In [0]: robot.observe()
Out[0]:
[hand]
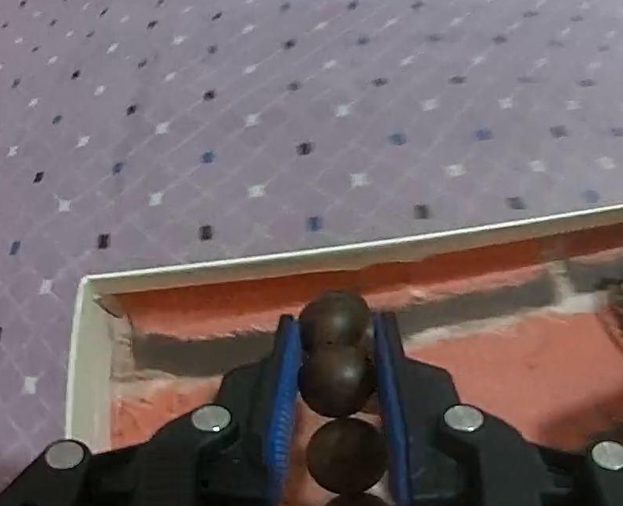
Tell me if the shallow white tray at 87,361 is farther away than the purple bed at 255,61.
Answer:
No.
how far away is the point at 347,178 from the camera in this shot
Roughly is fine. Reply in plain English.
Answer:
Somewhere near 25 centimeters.
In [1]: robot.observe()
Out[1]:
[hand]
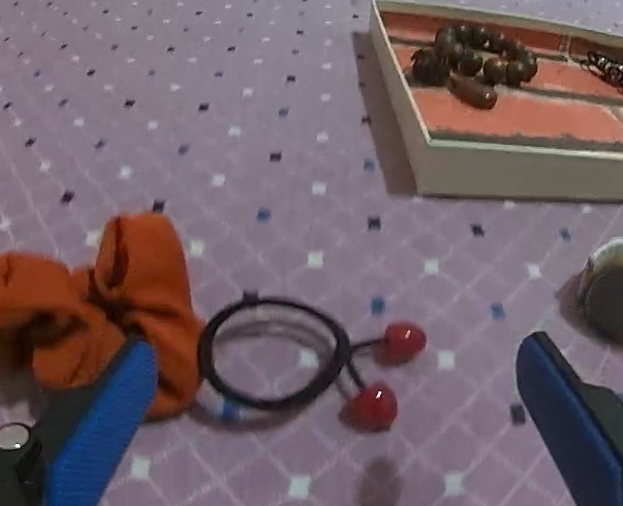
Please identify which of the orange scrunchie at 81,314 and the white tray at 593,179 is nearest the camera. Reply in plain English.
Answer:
Going with the orange scrunchie.
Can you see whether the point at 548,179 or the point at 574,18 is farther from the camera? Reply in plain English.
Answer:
The more distant is the point at 574,18.
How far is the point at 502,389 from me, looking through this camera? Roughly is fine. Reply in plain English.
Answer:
Around 18 centimeters.
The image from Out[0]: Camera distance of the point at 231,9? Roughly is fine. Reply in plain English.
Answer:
Roughly 35 centimeters from the viewpoint.
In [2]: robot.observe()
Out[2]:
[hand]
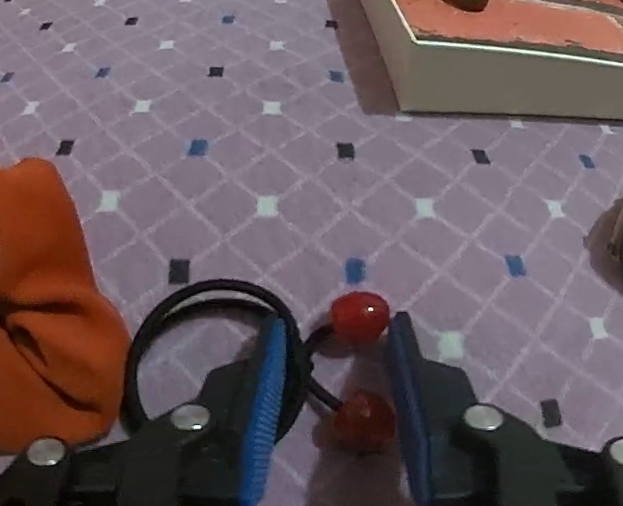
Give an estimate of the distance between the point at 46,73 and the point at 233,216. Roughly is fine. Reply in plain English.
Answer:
Straight line: 13 centimeters.
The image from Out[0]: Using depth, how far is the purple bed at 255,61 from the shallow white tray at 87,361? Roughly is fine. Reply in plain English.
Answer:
22 centimeters or so.
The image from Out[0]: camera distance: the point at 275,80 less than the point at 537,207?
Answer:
No.
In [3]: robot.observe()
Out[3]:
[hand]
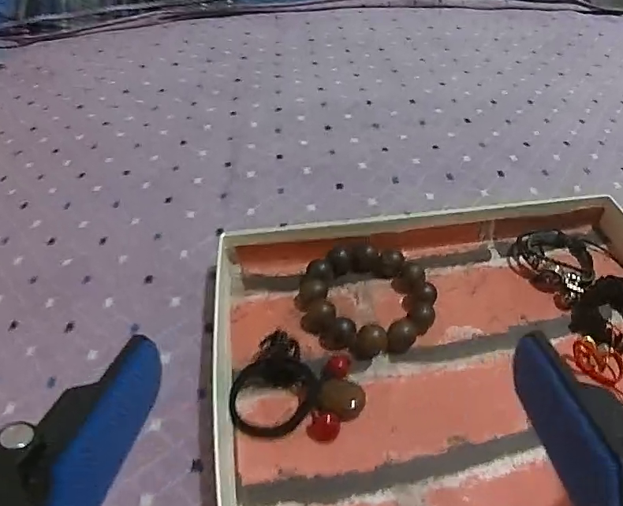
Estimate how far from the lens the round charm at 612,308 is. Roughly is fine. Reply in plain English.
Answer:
It's roughly 32 centimeters from the lens.
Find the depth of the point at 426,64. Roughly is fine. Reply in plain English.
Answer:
Approximately 64 centimeters.
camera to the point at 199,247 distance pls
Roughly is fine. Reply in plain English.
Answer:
Depth: 39 centimeters.
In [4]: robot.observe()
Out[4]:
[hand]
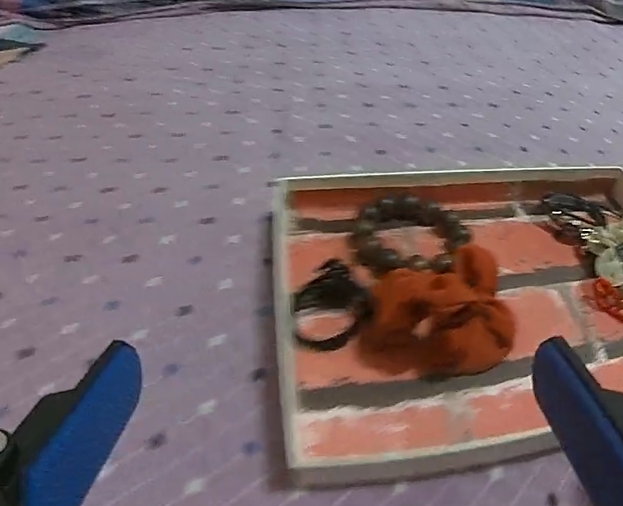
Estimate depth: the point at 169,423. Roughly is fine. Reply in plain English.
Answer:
Somewhere near 26 centimeters.
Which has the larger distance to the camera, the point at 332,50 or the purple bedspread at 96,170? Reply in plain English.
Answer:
The point at 332,50 is the farther one.
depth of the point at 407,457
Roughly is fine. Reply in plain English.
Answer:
I'd say 21 centimeters.
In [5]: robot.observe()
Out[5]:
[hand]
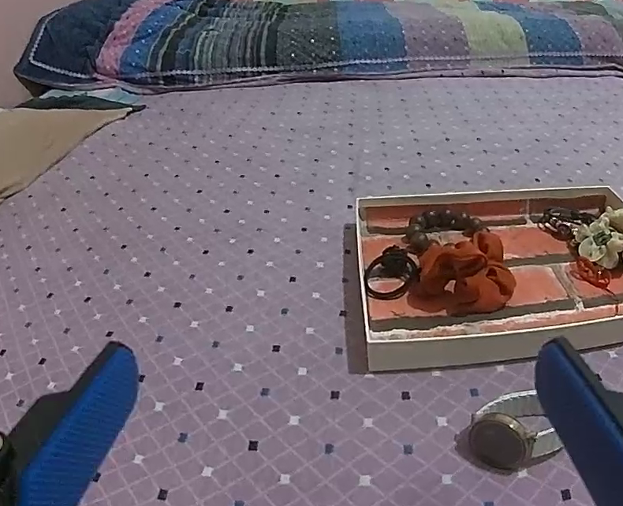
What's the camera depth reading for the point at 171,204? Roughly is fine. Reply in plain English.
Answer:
Somewhere near 65 centimeters.
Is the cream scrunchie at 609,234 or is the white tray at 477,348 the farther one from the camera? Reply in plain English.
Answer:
The cream scrunchie is deeper.
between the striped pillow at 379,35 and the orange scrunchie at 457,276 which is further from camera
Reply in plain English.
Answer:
That's the striped pillow.
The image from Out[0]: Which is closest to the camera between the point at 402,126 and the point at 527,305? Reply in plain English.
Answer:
Closer: the point at 527,305
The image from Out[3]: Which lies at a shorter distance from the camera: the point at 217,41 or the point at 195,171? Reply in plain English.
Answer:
Going with the point at 195,171.
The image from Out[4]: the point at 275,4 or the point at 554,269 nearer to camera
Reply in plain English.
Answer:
I'd say the point at 554,269.
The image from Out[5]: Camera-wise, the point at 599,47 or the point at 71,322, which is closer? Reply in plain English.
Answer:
Going with the point at 71,322.
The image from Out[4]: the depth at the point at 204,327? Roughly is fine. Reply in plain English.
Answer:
The camera is 31 centimeters from the point at 204,327.
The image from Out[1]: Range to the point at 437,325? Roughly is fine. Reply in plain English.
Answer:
I'd say 20 centimeters.
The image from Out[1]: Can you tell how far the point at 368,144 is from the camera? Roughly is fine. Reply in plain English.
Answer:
The depth is 29 centimeters.
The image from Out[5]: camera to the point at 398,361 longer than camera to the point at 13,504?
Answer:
Yes.
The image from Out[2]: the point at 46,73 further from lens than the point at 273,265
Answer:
Yes.
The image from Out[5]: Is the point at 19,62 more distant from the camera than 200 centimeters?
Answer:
No.
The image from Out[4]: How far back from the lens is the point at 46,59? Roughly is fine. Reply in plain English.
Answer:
Roughly 73 centimeters.
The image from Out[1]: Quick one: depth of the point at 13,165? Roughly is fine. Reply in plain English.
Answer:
The depth is 25 centimeters.
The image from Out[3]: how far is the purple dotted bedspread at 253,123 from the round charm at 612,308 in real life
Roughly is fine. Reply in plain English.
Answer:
Around 41 centimeters, point to point.
